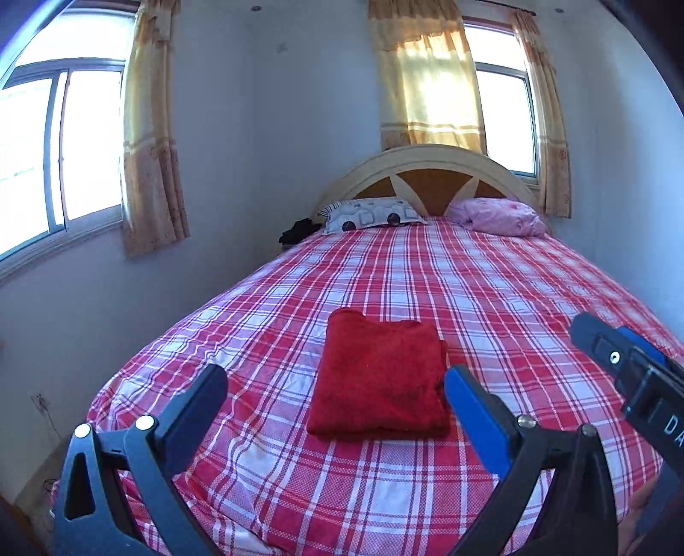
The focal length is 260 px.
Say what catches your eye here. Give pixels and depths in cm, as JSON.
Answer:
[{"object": "red-and-white plaid bedspread", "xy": [491, 291], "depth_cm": 64.5}, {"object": "headboard", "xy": [436, 187], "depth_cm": 167.7}, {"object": "red fleece garment", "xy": [378, 376], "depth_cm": 34.3}]

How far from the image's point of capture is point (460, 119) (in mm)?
1450

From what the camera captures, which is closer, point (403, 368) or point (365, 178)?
point (403, 368)

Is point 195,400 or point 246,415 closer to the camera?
point 195,400

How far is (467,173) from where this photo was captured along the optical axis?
155.7 cm

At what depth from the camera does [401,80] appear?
4.628 feet

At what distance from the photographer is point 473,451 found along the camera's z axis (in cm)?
24.4

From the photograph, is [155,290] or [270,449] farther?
[155,290]

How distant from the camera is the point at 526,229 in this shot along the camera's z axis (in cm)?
120.0

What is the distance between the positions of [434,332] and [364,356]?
13.4 centimetres

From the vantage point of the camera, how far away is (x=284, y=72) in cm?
164.6

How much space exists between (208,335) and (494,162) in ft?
6.478

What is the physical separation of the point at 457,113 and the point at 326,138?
3.426 feet

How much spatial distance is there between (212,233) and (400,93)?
1.686 metres

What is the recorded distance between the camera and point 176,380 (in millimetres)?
399

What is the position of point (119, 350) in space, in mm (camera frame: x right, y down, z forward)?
(-1079, 294, 955)

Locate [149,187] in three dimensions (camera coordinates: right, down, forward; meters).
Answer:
(-0.921, -0.514, 0.989)

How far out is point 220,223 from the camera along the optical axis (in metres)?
1.669
